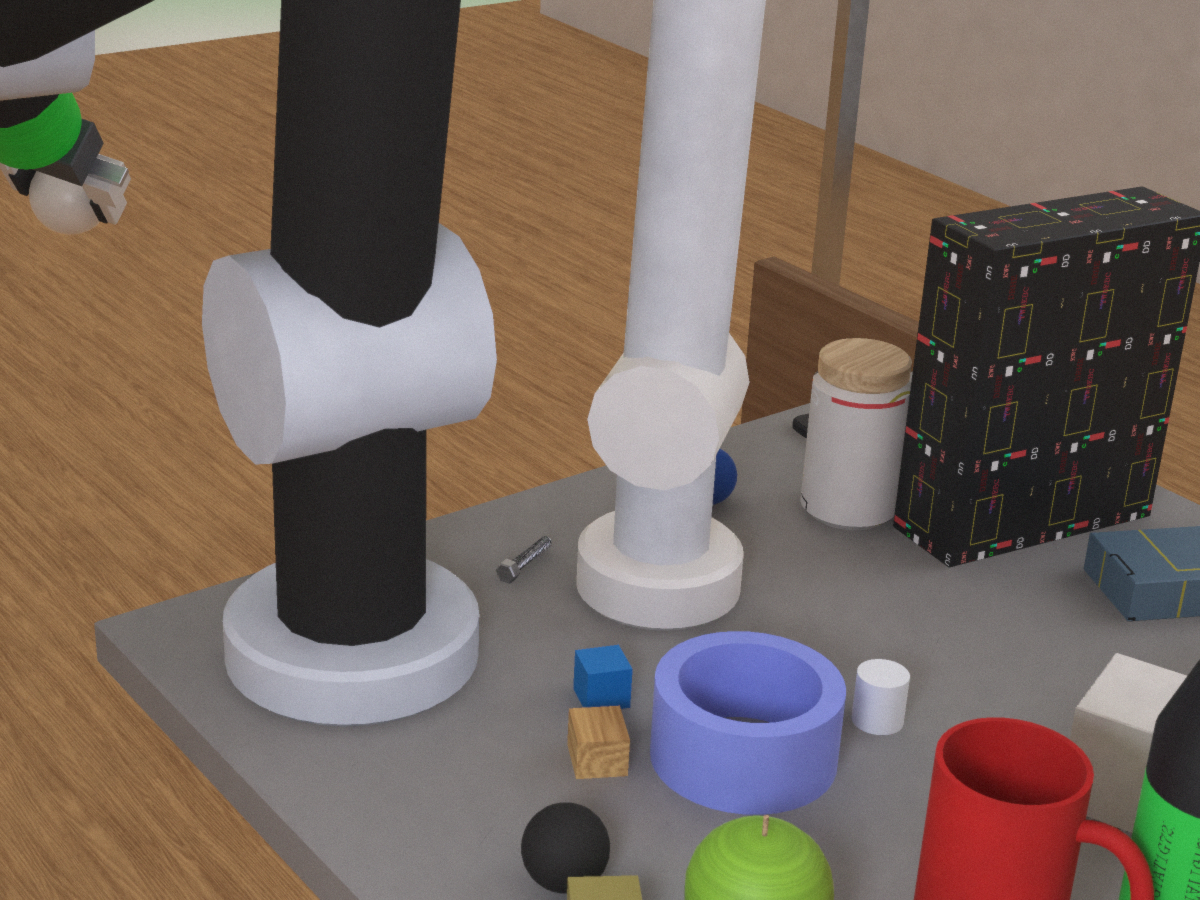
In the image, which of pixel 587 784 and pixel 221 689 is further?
pixel 221 689

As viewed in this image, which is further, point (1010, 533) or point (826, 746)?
point (1010, 533)

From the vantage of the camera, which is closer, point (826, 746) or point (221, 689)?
point (826, 746)

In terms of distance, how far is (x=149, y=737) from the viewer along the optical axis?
8.324 feet

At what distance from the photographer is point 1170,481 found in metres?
3.362

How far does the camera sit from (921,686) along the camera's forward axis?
1089 millimetres

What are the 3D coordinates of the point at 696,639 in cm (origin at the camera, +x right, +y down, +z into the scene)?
(5.3, 10.3, 103.3)

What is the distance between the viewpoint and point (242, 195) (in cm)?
451.9

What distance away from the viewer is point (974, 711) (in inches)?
42.07

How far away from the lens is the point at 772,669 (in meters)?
1.035

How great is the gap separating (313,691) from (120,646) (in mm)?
145

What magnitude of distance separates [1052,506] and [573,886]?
50.8 cm

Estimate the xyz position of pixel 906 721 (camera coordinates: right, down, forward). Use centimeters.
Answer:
(17.1, 15.1, 105.7)

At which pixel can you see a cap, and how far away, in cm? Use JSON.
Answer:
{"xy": [880, 697], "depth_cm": 103.2}

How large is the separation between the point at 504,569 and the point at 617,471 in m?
0.117

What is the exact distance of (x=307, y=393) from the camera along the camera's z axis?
3.074 ft

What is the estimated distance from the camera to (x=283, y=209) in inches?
36.61

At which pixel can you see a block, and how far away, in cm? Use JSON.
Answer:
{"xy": [602, 677], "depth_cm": 104.2}

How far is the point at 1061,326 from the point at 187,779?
1.605m
